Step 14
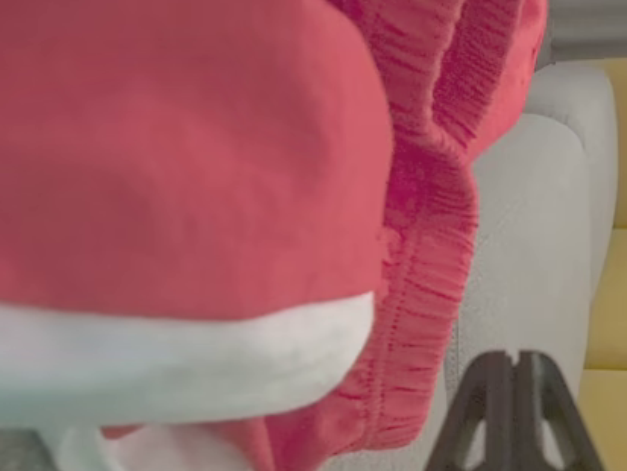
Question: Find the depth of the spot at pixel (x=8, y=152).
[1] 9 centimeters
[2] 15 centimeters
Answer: 1

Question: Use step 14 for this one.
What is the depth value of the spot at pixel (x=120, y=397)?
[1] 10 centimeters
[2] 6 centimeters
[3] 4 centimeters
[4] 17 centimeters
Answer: 1

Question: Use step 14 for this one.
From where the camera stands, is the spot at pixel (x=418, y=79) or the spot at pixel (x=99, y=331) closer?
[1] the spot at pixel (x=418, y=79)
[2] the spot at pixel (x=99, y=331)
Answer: 2

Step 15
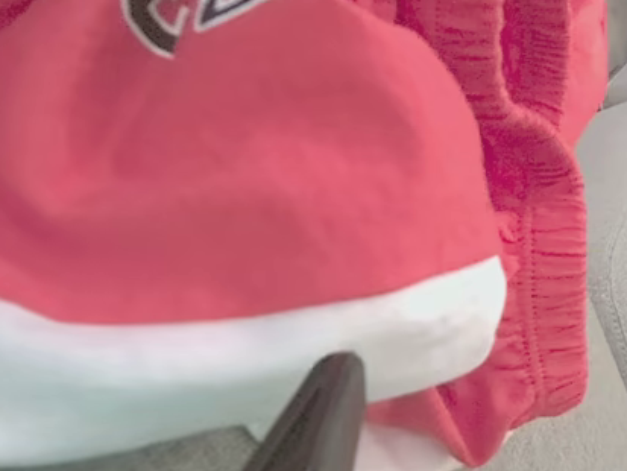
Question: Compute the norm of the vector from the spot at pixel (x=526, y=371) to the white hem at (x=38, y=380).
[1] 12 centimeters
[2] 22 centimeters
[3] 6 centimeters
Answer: 1

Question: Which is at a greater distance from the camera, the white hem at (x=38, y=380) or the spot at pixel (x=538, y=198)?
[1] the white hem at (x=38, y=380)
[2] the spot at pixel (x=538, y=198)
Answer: 2

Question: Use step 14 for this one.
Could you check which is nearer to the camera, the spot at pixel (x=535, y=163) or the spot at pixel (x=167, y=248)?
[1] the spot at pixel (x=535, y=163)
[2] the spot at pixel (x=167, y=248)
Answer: 2

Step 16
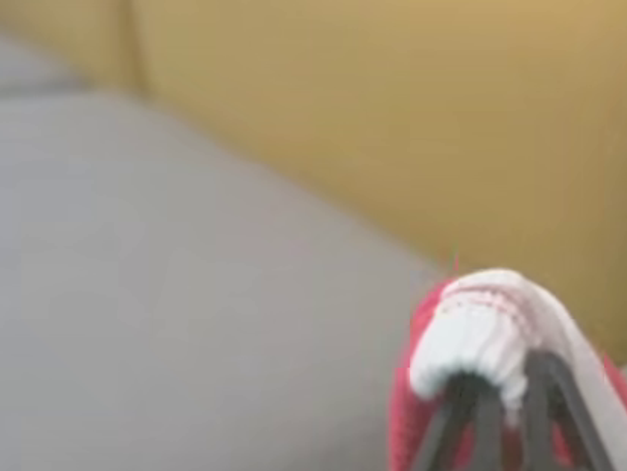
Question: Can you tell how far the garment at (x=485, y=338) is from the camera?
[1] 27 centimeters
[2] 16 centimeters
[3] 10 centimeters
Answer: 3

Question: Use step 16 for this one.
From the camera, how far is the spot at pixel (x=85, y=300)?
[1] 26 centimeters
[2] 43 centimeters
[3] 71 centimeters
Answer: 3

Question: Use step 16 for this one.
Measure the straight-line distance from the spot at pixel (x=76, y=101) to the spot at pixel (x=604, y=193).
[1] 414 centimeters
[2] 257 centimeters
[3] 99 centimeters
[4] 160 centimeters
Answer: 3

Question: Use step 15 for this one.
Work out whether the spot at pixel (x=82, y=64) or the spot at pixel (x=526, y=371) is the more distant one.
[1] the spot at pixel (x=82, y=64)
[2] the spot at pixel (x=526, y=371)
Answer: 2

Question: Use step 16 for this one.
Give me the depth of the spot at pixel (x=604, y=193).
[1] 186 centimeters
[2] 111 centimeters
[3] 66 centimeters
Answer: 3

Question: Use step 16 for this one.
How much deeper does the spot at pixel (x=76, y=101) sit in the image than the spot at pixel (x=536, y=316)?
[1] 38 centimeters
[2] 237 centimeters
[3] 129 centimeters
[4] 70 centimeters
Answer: 3

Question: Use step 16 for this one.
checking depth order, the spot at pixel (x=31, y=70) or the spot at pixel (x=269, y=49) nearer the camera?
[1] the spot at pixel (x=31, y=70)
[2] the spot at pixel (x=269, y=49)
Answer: 2

